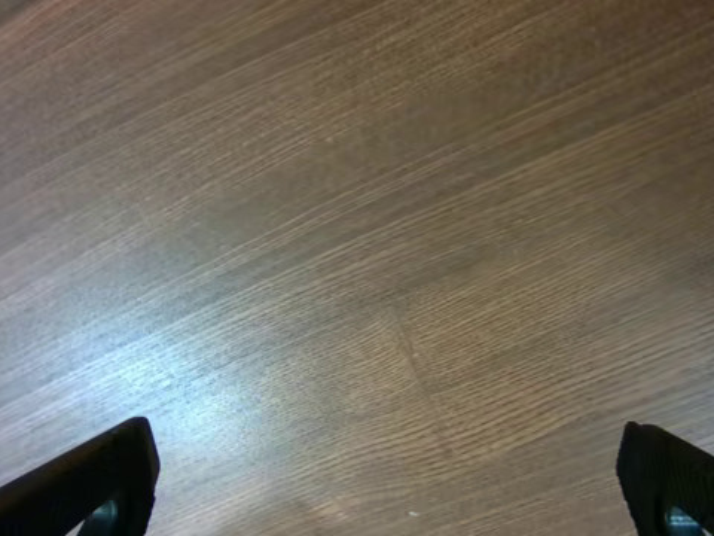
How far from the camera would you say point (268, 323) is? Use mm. around 301mm
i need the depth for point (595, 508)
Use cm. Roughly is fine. around 25cm
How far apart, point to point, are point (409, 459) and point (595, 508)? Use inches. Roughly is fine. around 4in
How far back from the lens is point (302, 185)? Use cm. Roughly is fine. around 30cm
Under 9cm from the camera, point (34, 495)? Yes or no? yes
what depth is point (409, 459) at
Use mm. around 279mm
